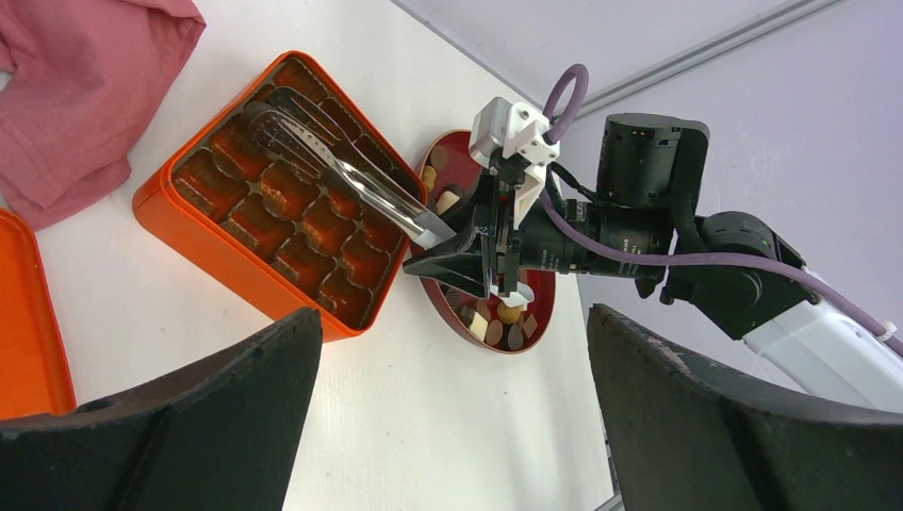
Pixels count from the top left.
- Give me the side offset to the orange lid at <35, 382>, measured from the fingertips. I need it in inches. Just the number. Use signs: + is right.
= -9.0
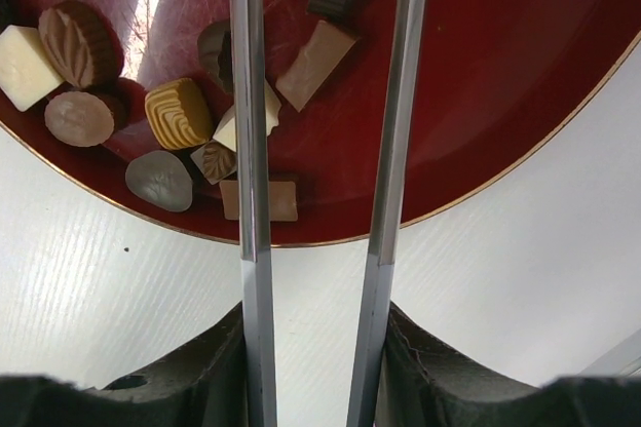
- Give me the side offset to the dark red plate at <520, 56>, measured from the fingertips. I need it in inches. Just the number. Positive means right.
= 3.3
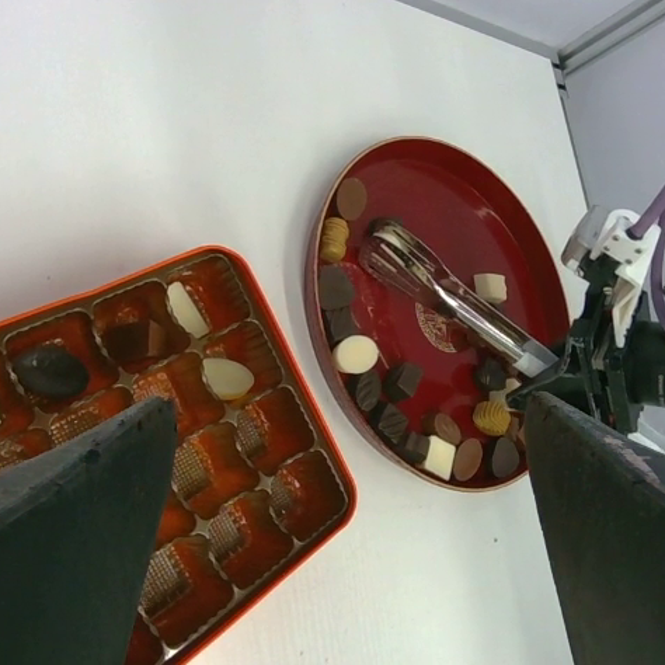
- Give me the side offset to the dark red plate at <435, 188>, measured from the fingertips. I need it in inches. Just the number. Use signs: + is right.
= 3.0
